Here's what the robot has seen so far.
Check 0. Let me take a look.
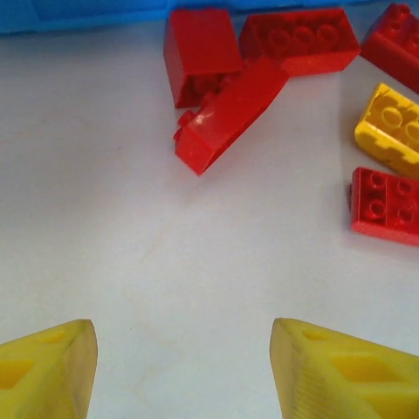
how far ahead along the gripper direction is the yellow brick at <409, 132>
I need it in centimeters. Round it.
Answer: 13 cm
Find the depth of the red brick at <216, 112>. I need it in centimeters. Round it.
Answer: 16 cm
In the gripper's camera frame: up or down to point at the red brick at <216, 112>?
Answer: Up
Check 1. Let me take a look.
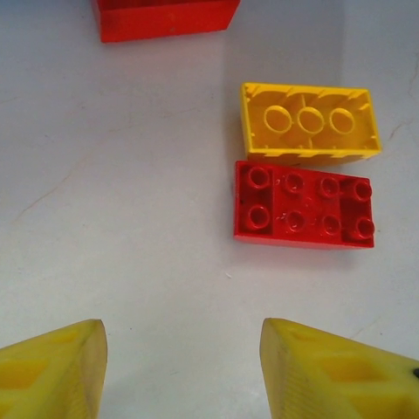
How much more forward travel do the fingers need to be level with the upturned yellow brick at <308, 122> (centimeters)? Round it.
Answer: 9 cm
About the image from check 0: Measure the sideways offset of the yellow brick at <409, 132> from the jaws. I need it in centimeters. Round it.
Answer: 13 cm right
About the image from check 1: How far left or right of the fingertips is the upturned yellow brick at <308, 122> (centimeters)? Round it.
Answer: 6 cm right
